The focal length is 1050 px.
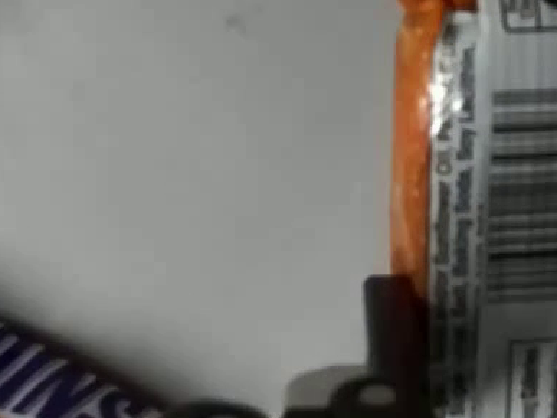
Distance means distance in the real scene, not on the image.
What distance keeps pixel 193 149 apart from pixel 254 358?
4.8cm

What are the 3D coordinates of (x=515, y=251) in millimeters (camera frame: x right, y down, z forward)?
(34, 6, 148)

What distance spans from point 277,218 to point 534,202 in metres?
0.065

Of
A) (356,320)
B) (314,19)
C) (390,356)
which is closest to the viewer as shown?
(390,356)

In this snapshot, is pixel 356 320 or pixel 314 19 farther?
pixel 356 320

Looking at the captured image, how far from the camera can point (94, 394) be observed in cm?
21.1

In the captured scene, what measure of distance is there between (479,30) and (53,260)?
0.344ft

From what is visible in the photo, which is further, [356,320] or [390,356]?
[356,320]

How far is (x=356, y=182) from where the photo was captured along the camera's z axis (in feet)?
0.633

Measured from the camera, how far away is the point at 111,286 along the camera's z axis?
0.684 feet

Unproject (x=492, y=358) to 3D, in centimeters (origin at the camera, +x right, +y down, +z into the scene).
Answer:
(3.2, 2.2, 15.5)

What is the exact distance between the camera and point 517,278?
0.490ft

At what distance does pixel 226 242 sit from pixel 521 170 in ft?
0.243

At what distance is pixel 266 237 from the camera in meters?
0.200

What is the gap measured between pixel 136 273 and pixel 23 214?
0.94 inches

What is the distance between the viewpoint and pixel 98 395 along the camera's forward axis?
0.211 meters

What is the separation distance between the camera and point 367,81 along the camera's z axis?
0.183m

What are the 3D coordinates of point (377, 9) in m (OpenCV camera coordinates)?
(0.017, -0.033, 0.176)

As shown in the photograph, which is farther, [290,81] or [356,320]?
[356,320]

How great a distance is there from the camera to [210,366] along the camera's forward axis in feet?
0.713

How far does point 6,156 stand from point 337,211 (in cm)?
6.2

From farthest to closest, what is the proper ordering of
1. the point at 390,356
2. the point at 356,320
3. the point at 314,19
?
the point at 356,320 → the point at 314,19 → the point at 390,356

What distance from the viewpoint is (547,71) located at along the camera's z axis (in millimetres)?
136
